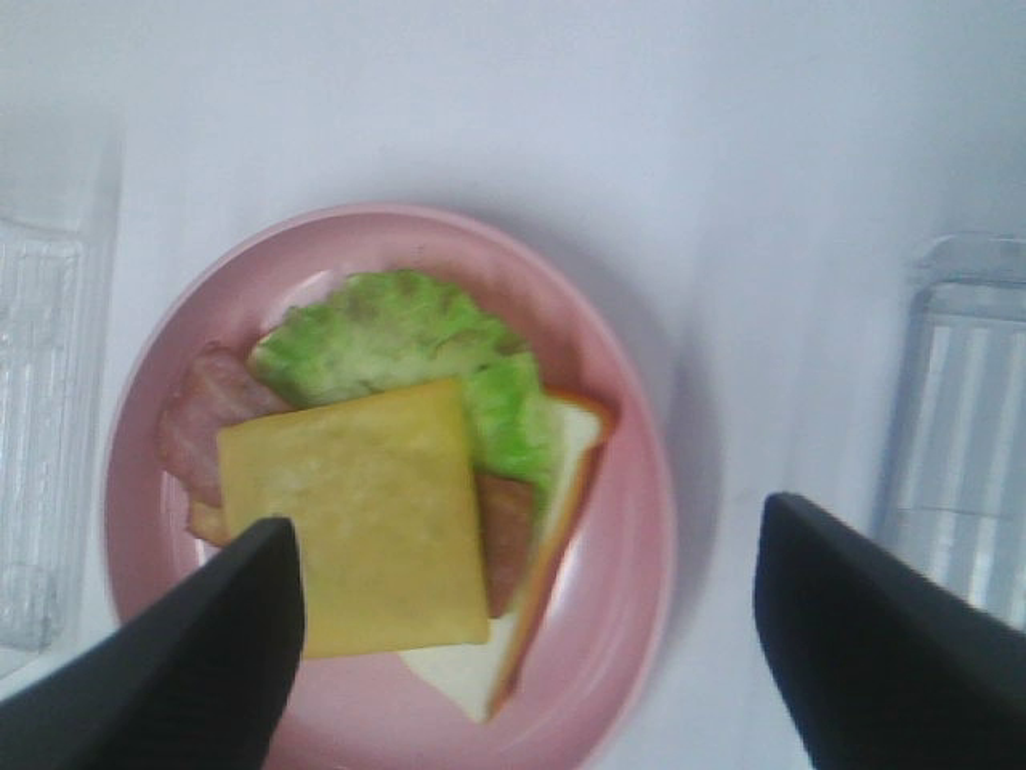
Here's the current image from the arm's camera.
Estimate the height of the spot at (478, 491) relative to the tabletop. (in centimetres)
3.3 centimeters
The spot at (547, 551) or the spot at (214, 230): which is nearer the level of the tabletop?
the spot at (214, 230)
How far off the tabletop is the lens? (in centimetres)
26.7 centimeters
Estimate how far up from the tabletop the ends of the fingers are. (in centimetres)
15.2 centimeters
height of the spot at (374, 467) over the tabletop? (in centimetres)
3.6 centimeters
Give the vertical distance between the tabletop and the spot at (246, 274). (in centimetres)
2.4 centimeters
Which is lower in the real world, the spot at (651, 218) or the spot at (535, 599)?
the spot at (651, 218)
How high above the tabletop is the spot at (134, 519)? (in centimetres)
2.5 centimeters
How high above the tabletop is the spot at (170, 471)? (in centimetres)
2.0 centimeters
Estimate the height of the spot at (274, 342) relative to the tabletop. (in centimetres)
2.5 centimeters
